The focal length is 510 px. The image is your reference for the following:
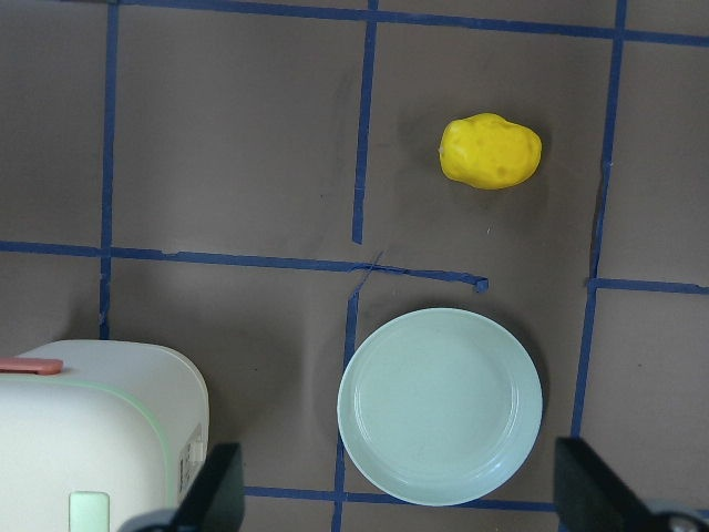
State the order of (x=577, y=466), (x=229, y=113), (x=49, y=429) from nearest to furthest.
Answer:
1. (x=577, y=466)
2. (x=49, y=429)
3. (x=229, y=113)

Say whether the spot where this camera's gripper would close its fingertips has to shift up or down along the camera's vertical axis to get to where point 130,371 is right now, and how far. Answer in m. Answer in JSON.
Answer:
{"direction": "down", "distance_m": 0.025}

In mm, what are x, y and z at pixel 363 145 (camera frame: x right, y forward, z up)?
(3, 490, 112)

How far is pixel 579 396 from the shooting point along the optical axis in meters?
0.518

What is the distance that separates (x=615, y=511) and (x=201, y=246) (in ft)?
1.465

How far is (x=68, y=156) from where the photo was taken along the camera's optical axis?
490 mm

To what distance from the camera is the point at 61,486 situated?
331 mm

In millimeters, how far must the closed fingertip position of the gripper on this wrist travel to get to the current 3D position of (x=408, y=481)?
383

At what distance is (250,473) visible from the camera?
1.712ft

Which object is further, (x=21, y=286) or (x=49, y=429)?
(x=21, y=286)

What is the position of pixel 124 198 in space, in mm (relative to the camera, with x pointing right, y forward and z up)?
(-229, 494, 61)

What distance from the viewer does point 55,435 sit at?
0.330 metres

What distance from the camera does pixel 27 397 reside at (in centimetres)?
33.7

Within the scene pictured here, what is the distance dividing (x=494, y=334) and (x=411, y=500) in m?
0.182

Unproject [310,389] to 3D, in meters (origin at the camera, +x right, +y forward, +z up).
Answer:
(-0.051, 0.514, -0.128)

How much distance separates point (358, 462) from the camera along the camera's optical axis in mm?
495

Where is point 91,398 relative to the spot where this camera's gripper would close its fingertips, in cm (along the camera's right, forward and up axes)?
(-19.2, 18.4, -3.1)

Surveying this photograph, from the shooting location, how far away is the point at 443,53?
0.482 metres

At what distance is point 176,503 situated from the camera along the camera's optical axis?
0.383 m

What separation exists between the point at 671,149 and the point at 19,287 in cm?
65.2

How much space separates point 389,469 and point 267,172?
31.4cm

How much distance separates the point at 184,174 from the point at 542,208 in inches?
13.68

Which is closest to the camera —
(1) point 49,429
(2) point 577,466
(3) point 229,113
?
(2) point 577,466

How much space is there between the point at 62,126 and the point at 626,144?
0.541 meters

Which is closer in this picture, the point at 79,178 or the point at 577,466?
the point at 577,466

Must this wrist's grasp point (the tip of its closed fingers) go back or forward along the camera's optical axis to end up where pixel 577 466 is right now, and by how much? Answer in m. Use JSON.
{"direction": "back", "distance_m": 0.029}
